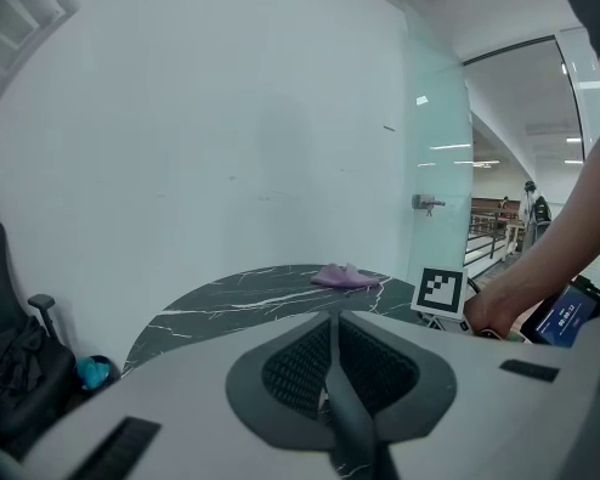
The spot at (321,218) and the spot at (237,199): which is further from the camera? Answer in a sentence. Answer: Of the spot at (321,218) and the spot at (237,199), the camera is farther from the spot at (321,218).
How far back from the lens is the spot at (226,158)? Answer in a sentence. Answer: From where the picture was taken, the spot at (226,158) is about 63.3 cm away.
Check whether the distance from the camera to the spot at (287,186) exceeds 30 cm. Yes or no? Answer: Yes.
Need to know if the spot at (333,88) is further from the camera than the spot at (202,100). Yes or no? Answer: Yes.
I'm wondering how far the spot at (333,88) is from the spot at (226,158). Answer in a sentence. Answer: The spot at (226,158) and the spot at (333,88) sit about 56.2 cm from each other.
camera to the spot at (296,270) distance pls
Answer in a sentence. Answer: From where the picture was taken, the spot at (296,270) is about 73.8 cm away.
